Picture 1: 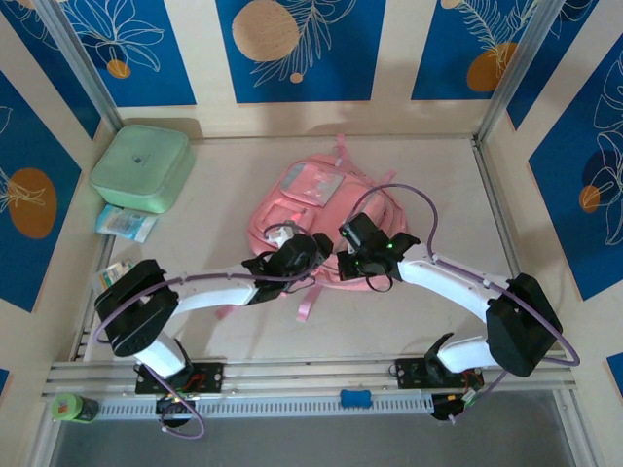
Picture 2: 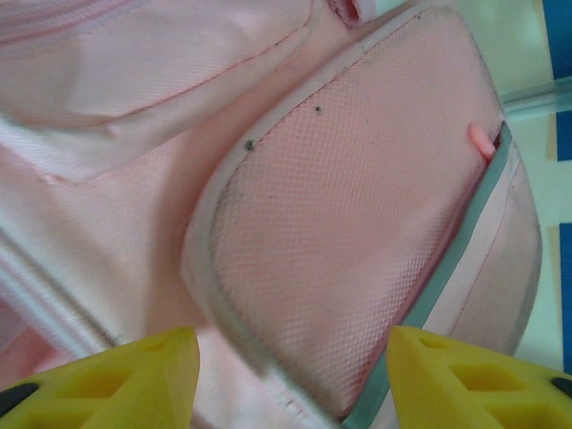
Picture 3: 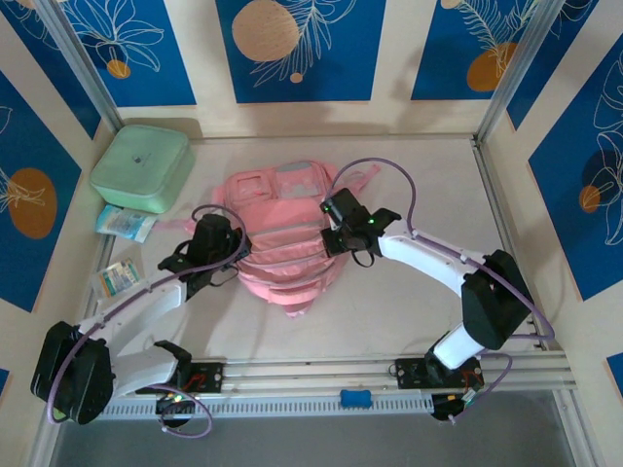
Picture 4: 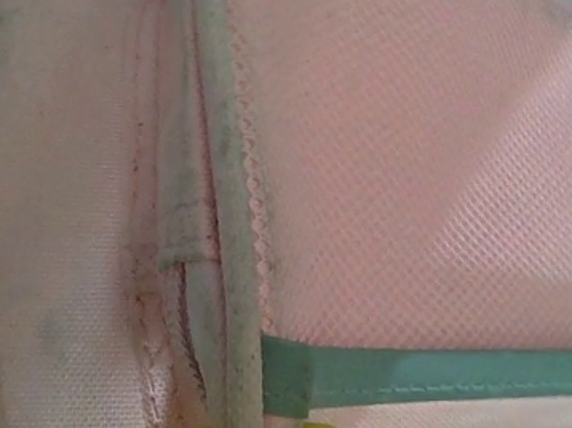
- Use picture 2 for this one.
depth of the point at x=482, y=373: 3 inches
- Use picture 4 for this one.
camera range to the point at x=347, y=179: 4 inches
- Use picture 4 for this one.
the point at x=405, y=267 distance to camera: 5 inches
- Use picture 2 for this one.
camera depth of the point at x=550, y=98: 24 inches
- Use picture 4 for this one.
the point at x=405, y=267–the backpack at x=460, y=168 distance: 1 inch
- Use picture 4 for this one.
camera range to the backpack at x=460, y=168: 5 inches
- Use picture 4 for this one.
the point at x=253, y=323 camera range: 3 inches
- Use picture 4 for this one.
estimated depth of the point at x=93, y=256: 5 inches
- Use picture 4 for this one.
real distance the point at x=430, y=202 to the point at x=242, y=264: 2 inches
